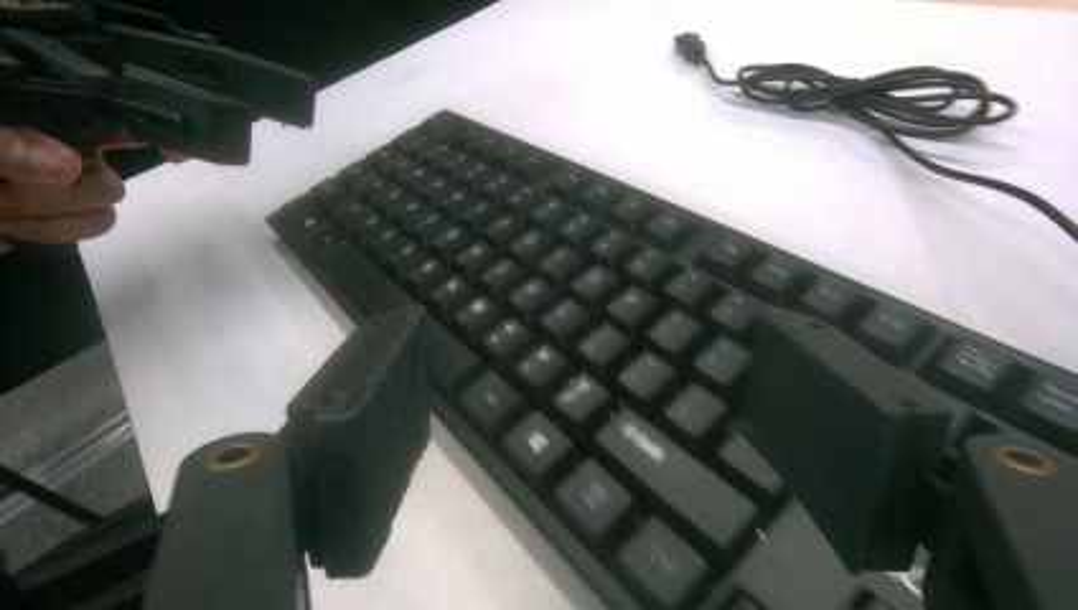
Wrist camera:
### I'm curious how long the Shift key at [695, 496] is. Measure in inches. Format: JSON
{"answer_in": 1.7}

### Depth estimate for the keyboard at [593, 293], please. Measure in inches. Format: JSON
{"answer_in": 7.8}

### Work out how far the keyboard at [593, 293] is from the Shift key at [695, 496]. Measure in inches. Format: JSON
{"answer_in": 3.2}

